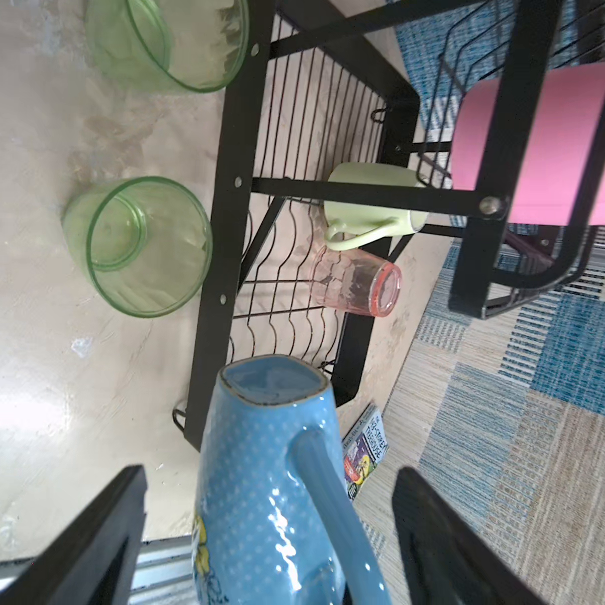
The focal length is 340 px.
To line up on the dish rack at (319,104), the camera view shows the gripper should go up.
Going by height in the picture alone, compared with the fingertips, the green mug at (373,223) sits higher.
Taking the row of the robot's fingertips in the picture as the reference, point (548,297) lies above it.
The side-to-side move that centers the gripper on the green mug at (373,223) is 12 cm right.
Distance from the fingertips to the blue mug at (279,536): 6 cm.
